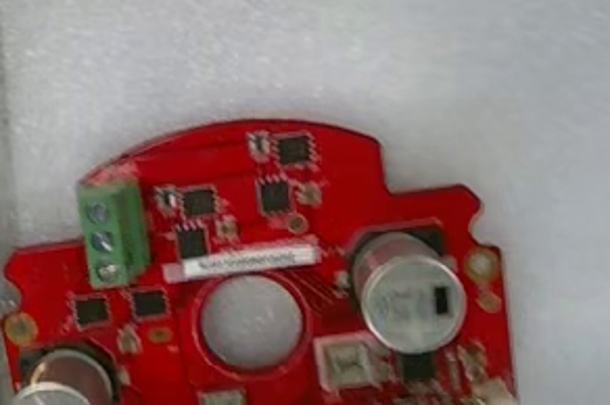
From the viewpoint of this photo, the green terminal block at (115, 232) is 5.6 in away.
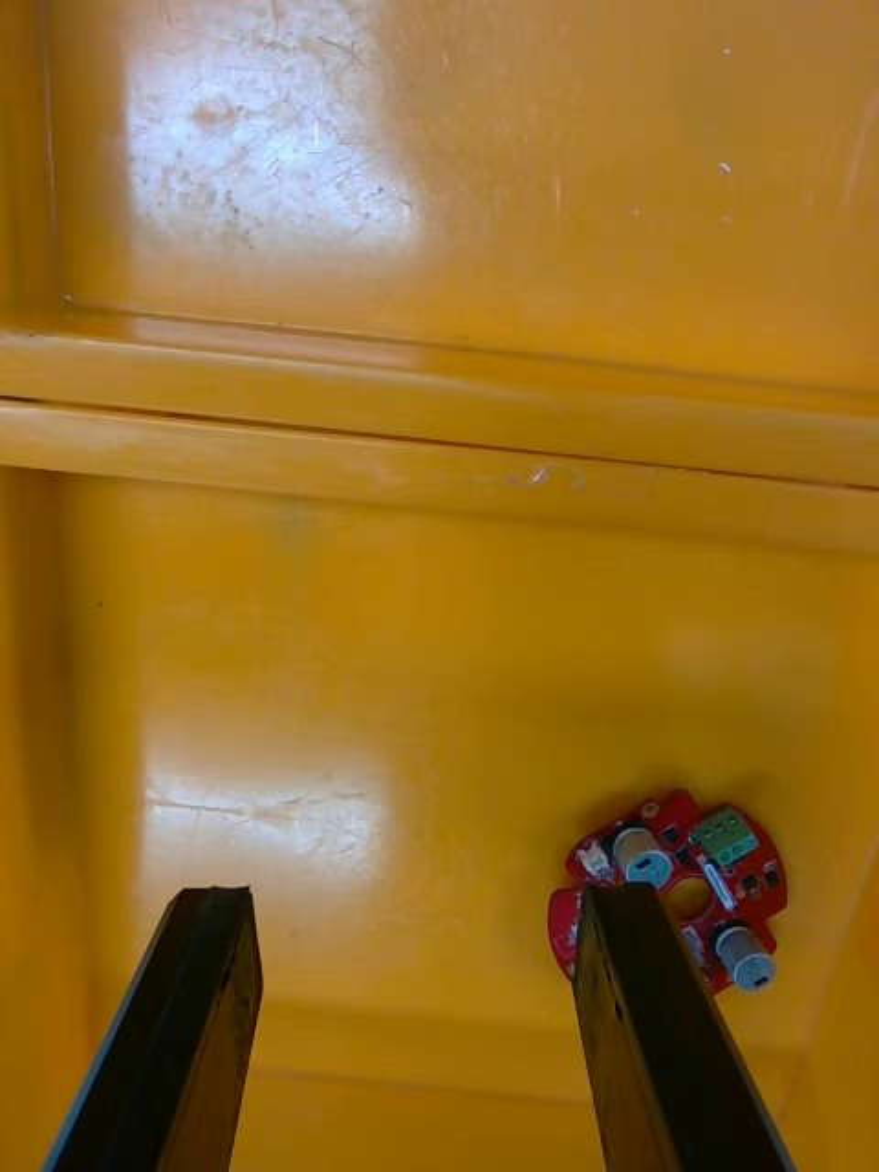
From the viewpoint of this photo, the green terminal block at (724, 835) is 9.8 in away.
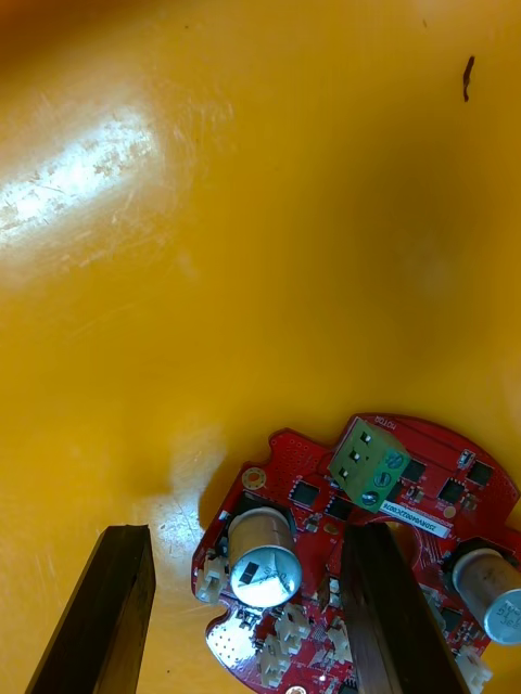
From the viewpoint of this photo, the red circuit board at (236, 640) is 4.4 in away.
